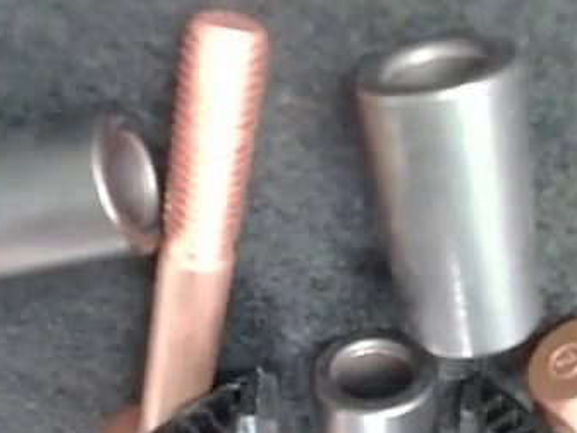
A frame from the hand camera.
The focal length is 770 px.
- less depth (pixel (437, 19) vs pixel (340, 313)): Pixel (437, 19)
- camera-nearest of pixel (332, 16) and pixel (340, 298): Pixel (332, 16)
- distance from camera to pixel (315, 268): 10.6 centimetres
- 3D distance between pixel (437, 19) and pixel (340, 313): 4.3 centimetres
